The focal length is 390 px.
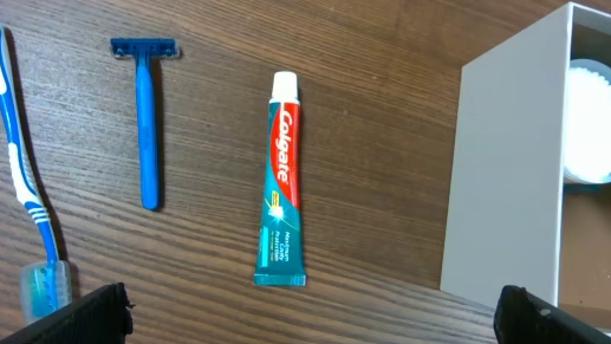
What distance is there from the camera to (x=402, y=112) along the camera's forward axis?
29.9 centimetres

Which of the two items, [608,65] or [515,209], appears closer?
[515,209]

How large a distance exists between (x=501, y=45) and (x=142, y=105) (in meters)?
0.25

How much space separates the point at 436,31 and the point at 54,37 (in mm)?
281

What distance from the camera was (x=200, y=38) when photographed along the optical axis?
27.2cm

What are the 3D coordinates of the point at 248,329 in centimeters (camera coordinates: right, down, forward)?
(-3.8, 10.5, 25.8)

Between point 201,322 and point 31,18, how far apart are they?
22.6 centimetres

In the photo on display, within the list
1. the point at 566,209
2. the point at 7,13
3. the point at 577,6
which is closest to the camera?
the point at 577,6

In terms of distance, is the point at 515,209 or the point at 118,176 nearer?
the point at 515,209

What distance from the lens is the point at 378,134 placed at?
0.29 m

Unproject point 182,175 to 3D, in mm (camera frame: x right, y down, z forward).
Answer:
(-82, 2, 259)

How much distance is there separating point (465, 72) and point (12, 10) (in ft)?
1.07

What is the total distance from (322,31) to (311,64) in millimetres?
29

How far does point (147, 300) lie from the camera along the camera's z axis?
246 mm

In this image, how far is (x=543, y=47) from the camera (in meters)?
0.23

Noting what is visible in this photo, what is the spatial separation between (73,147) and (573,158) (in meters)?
0.31

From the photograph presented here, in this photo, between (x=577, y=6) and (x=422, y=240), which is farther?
(x=422, y=240)

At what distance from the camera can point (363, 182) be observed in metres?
0.29

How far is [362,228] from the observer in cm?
28.2

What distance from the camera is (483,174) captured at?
262 millimetres

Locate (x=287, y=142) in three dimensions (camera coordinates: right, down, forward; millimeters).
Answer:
(-12, -20, 257)

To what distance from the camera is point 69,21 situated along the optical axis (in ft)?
0.83

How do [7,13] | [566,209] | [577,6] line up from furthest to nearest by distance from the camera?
[566,209] > [7,13] > [577,6]
